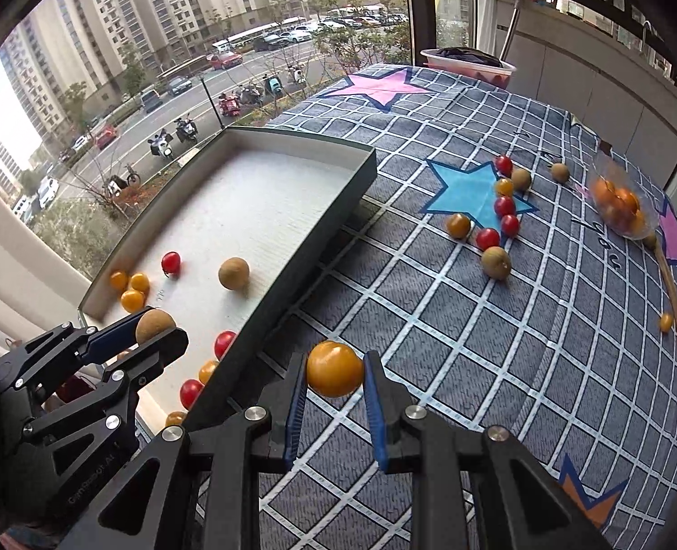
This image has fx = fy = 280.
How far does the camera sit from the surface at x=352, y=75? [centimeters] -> I'd estimate 48.1 centimeters.
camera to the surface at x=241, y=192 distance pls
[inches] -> Roughly 10.7 inches from the viewpoint.
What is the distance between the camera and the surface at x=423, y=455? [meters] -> Close to 0.058 meters.
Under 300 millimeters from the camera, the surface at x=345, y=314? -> yep
